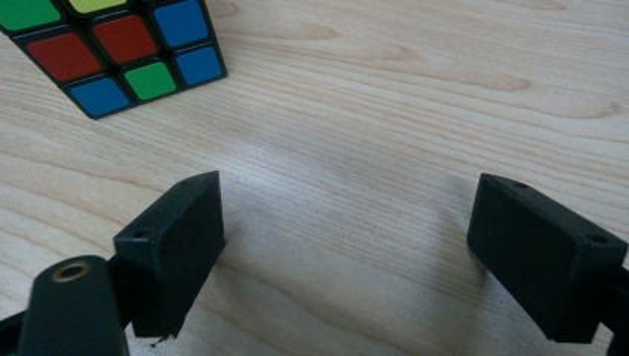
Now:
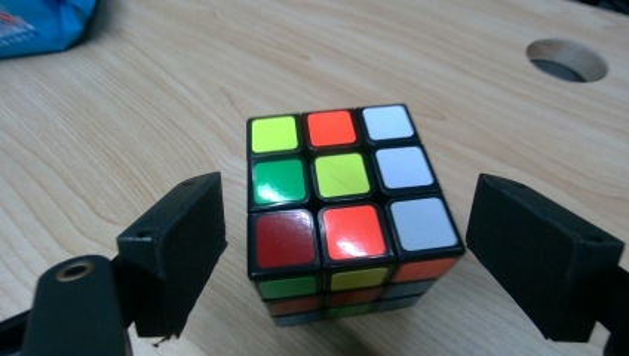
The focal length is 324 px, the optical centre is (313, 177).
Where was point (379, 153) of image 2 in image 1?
out of view
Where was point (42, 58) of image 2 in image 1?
out of view
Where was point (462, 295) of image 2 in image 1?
[275, 63]
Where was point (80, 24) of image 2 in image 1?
out of view
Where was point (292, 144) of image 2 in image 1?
out of view
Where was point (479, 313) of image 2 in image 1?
[290, 71]
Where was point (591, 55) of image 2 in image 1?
out of view
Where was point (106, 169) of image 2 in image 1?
out of view
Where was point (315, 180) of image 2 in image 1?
out of view
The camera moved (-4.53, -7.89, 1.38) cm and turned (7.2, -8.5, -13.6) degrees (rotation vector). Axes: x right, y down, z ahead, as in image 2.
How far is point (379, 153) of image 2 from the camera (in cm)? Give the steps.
Same point in image 1: out of view, so can't triangulate
Depth ≈ 8.5 cm
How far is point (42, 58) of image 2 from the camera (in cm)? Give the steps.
Same point in image 1: out of view, so can't triangulate
Depth ≈ 22.5 cm
